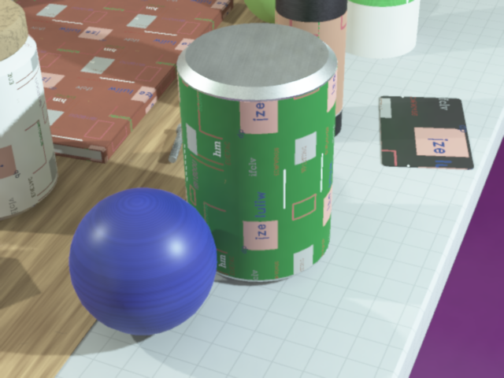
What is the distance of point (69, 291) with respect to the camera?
436 mm

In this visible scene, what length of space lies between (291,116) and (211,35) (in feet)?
0.22

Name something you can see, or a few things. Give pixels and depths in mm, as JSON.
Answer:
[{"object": "ball", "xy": [142, 261], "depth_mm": 369}, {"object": "can", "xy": [260, 146], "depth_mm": 389}]

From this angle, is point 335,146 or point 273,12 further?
point 273,12

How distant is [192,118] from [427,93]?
0.25 meters

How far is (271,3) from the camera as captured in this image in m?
0.66

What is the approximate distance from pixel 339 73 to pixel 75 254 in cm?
21.8

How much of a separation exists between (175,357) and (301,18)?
21.1 centimetres

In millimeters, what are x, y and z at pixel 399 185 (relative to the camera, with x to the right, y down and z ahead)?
(85, -2, 508)

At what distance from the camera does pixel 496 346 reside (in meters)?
1.49

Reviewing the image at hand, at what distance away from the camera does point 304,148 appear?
398mm

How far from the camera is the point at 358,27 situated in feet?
2.08

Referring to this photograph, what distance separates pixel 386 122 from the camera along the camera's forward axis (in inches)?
22.24

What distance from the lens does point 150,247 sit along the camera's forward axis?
370 millimetres

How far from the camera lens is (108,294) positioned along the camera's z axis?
0.37m

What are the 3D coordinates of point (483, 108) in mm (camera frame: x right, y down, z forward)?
(152, -53, 579)

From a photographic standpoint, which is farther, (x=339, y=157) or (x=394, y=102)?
(x=394, y=102)

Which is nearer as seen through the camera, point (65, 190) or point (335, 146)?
point (65, 190)
